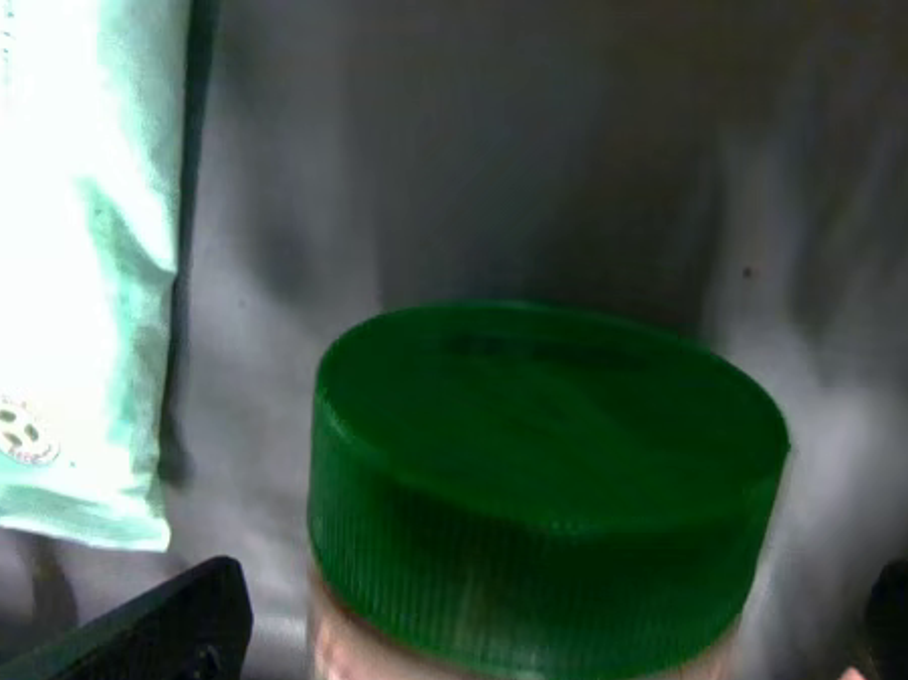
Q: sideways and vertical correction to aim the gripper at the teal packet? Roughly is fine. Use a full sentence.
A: To point right at the teal packet, I need to shift 7 centimetres to the left and 7 centimetres up.
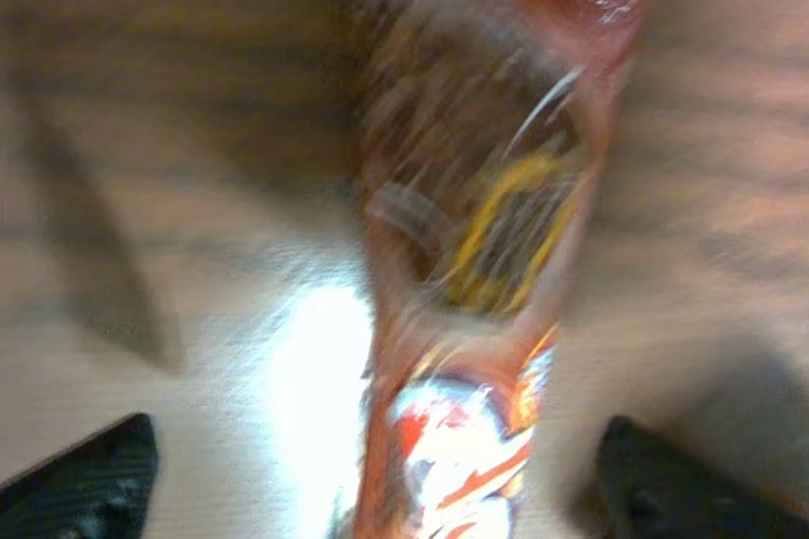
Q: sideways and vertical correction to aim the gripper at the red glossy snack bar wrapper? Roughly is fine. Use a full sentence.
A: To point right at the red glossy snack bar wrapper, I need to shift 2 centimetres to the right and 7 centimetres up.
